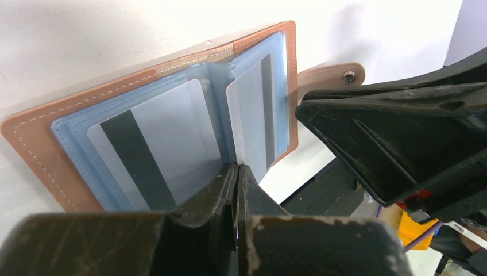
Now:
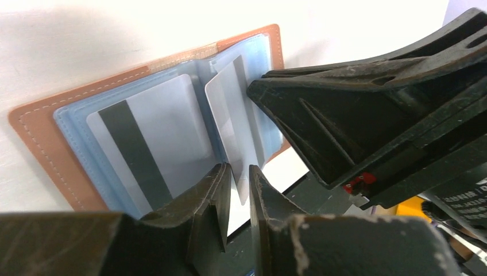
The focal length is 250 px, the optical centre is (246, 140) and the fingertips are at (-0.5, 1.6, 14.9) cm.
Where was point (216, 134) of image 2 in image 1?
[225, 139]
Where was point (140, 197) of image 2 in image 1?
[140, 201]
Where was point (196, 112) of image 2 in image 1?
[205, 118]
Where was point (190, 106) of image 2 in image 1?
[199, 112]
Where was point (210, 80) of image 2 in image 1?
[227, 86]
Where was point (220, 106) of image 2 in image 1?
[235, 112]
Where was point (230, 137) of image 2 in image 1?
[240, 144]
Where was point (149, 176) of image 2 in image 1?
[151, 182]
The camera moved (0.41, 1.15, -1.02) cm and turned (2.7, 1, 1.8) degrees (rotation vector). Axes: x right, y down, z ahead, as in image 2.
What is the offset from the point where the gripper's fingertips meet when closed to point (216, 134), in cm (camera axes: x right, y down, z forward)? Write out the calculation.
Match in image 1: (225, 139)
Lens distortion: small
Without the rotation = (225, 139) rotated by (-2.7, -1, -1.8) degrees = (221, 152)
Shift in y = 152 - 134 = 18 px
Pixels from centre = 152 - 140 = 12 px
Depth = (focal length * move down - pixels from centre * move ahead) / shift = (250 * 1.15 - 12 * (-1.02)) / 18 = (287.5 - (-12.24)) / 18 = 299.74 / 18 = 16.7 cm
Right of the camera = (x - centre x) * depth / focal length = (216 - 246) * 16.7 / 250 = -2.0 cm
Down from the camera = (y - centre y) * depth / focal length = (134 - 140) * 16.7 / 250 = -0.4 cm
Offset = (right, down, depth) - fingertips = (-2.0, -0.4, 16.7) - (-0.5, 1.6, 14.9) = (-1.5, -2.0, 1.8) cm
Between the fingers? no
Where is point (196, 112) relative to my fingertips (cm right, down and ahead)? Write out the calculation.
Match in image 1: (205, 118)
Lens distortion: small
Without the rotation = (205, 118) rotated by (-2.7, -1, -1.8) degrees = (200, 131)
Shift in y = 131 - 112 = 19 px
Pixels from centre = 131 - 140 = -9 px
Depth = (focal length * move down - pixels from centre * move ahead) / shift = (250 * 1.15 - (-9) * (-1.02)) / 19 = (287.5 - 9.18) / 19 = 278.32 / 19 = 14.6 cm
Right of the camera = (x - centre x) * depth / focal length = (196 - 246) * 14.6 / 250 = -2.9 cm
Down from the camera = (y - centre y) * depth / focal length = (112 - 140) * 14.6 / 250 = -1.6 cm
Offset = (right, down, depth) - fingertips = (-2.9, -1.6, 14.6) - (-0.5, 1.6, 14.9) = (-2.4, -3.2, -0.3) cm
Between the fingers? no
